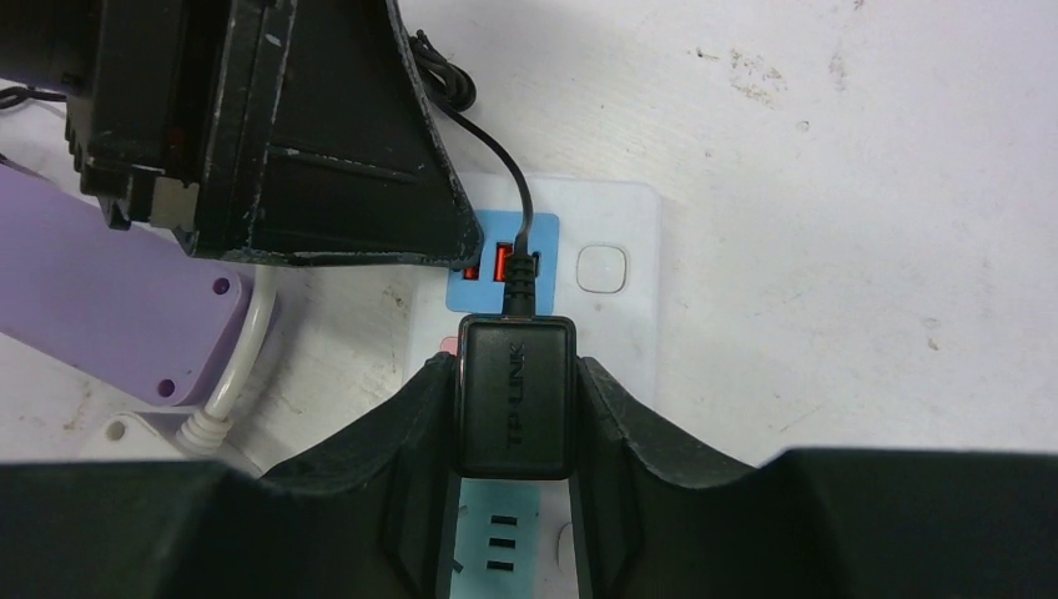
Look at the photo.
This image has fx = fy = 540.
For reaching the white power strip at pixel (604,265), does the black plug at pixel (515,396) go up or down in the picture? Answer: Up
Would the gripper, opening to 5 centimetres, be wide enough for the black plug at pixel (515,396)? Write 1 for yes and 0 for no. Answer: 1
